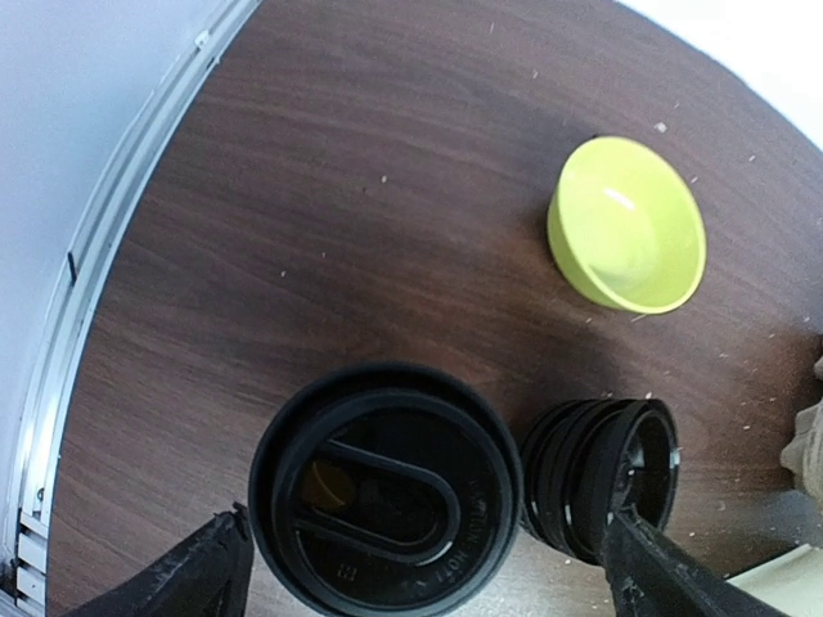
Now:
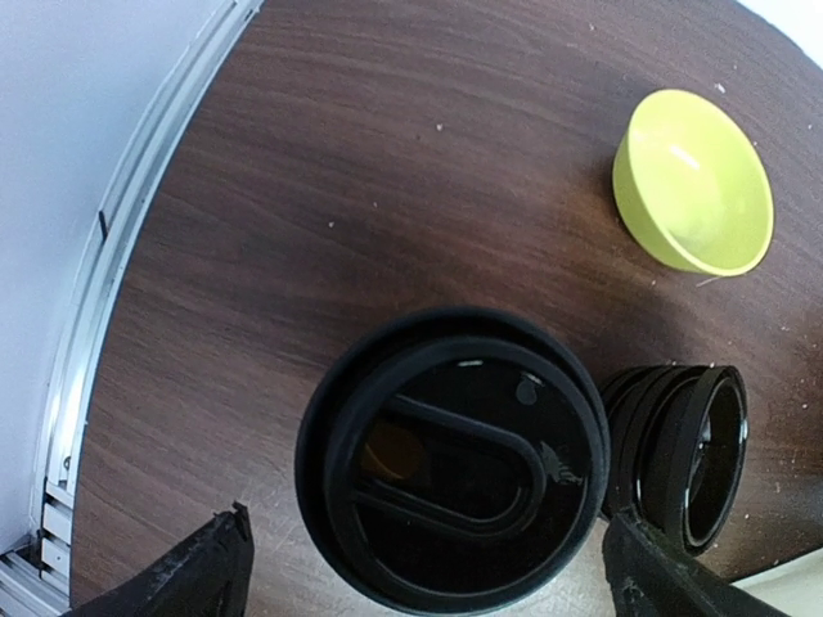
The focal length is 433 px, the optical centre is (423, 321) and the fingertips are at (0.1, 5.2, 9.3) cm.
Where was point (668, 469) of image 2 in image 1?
[591, 496]
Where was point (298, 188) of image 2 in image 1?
[253, 239]
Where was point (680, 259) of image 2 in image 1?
[609, 300]
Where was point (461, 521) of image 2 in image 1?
[388, 544]
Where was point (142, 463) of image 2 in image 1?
[113, 495]
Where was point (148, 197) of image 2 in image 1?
[115, 242]
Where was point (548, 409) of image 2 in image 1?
[460, 451]
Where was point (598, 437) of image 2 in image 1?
[506, 473]
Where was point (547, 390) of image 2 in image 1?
[459, 434]
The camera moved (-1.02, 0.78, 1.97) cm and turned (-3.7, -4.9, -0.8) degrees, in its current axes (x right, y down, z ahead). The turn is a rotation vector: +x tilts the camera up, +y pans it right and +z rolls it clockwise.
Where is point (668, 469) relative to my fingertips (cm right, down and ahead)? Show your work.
In image 1: (591, 496)
Lens distortion: too large to triangulate
Estimated depth ≈ 14.6 cm
Right of the camera ≈ 9.7 cm
Down from the camera ≈ 5.9 cm
From the fingertips = (right, down, depth) − fingertips = (9.7, 5.9, 14.6) − (0.1, 5.2, 9.3) = (9.6, 0.7, 5.3) cm
If I closed now, would that point be between the fingertips? no
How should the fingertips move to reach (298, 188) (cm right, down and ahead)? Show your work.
In image 1: (253, 239)
Lens distortion: too large to triangulate
Estimated depth ≈ 22.4 cm
Right of the camera ≈ -6.9 cm
Down from the camera ≈ -7.3 cm
From the fingertips = (right, down, depth) − fingertips = (-6.9, -7.3, 22.4) − (0.1, 5.2, 9.3) = (-7.0, -12.5, 13.1) cm
If I closed now, would that point be between the fingertips? no
